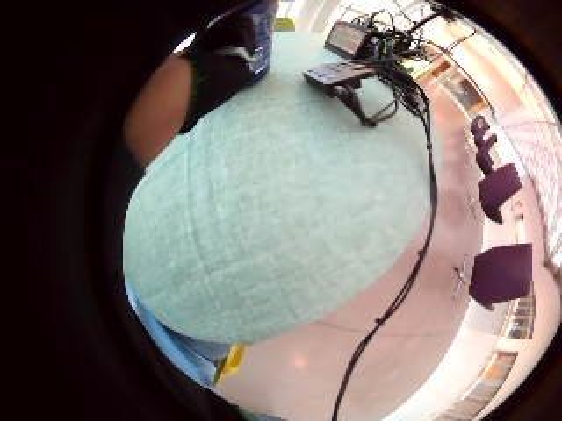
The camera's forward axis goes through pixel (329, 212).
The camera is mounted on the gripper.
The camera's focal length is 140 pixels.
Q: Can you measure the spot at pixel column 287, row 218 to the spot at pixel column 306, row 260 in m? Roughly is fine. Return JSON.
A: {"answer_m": 0.04}
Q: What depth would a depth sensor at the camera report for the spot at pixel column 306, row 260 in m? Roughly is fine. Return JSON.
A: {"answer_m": 0.11}
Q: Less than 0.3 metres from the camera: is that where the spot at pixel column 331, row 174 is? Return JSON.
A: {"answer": true}
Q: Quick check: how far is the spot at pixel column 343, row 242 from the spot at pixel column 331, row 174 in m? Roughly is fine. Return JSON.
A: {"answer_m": 0.06}
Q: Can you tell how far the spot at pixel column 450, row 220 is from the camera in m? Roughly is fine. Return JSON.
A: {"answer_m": 0.17}
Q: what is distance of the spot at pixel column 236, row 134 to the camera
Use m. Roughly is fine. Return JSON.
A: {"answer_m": 0.11}
